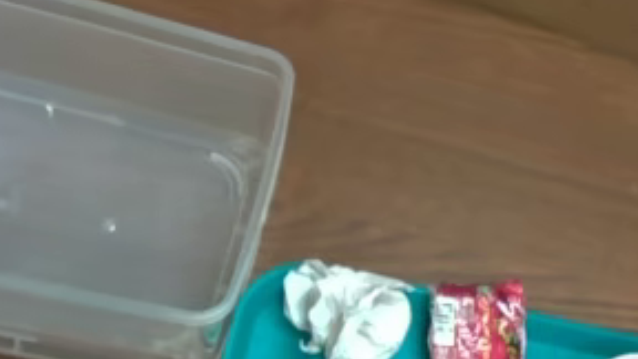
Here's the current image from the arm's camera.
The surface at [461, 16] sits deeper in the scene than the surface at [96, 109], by 12.7 centimeters.
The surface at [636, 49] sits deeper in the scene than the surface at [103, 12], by 19.7 centimeters.
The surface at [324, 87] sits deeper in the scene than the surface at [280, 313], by 11.8 centimeters.
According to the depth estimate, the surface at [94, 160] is 51.9 centimeters from the camera.
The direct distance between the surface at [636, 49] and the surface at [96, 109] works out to 47.5 centimeters.
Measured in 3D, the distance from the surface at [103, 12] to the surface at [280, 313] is 21.2 centimeters.
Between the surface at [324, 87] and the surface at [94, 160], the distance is 18.3 centimeters.
